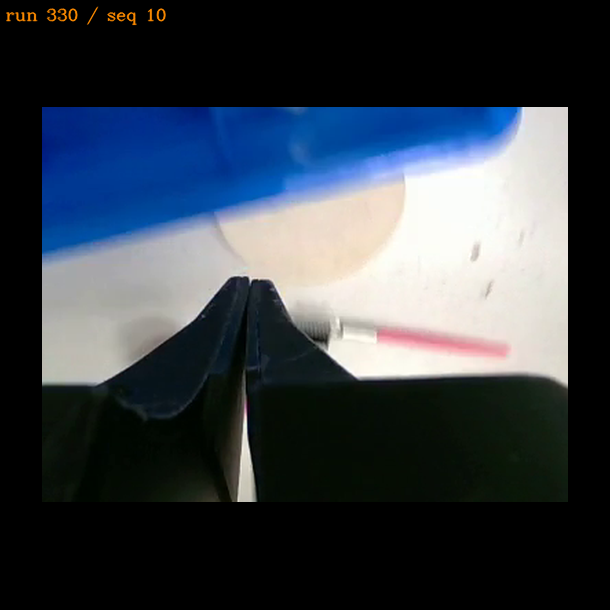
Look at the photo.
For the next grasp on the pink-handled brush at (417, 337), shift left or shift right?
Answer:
Right.
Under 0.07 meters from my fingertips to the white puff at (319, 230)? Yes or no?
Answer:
no
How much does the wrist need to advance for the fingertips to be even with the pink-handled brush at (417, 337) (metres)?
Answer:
0.065 meters in the pointing direction.
